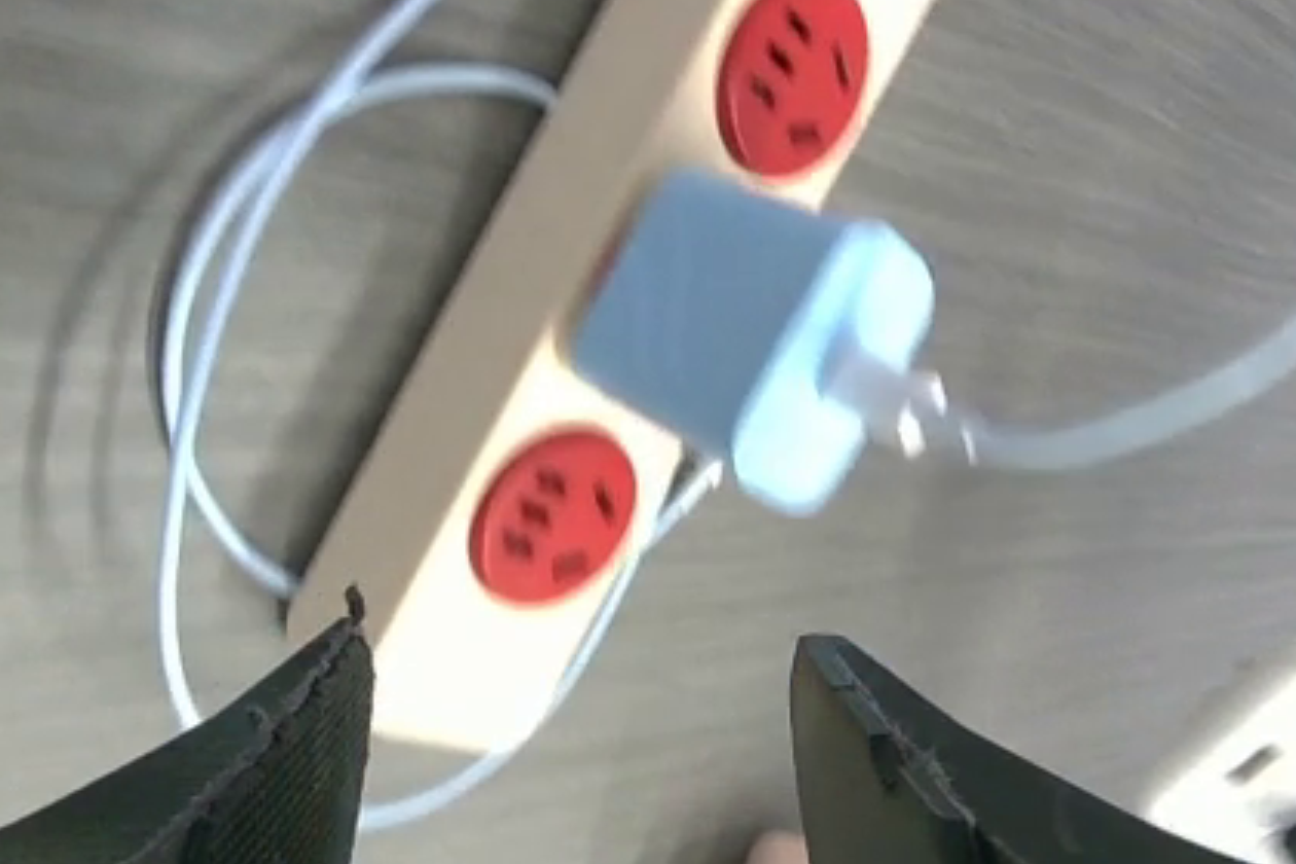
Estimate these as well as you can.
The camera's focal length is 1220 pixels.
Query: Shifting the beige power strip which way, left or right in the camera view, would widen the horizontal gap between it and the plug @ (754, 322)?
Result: Left
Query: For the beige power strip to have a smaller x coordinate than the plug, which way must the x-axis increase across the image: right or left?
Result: Right
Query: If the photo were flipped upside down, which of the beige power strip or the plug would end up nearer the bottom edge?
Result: The plug
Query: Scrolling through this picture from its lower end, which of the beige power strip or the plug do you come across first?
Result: The beige power strip
